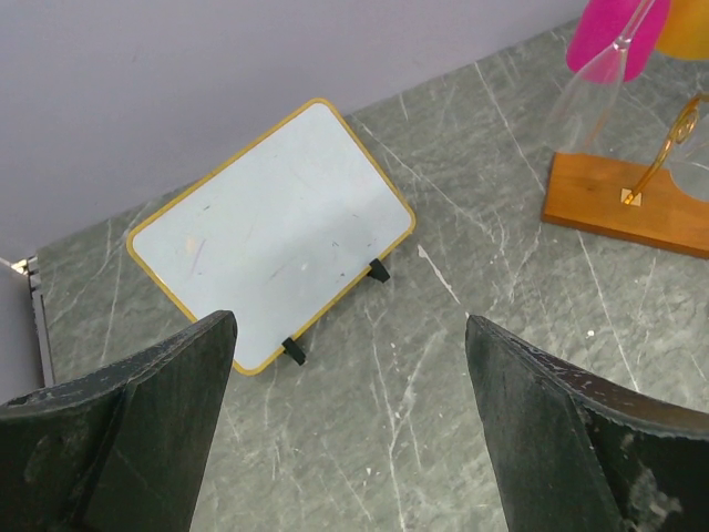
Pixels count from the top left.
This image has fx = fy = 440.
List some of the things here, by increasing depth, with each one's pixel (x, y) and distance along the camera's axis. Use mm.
1. pink cup: [602, 22], 429 mm
2. white board: [273, 237], 516 mm
3. wooden glass holder: [606, 196], 582 mm

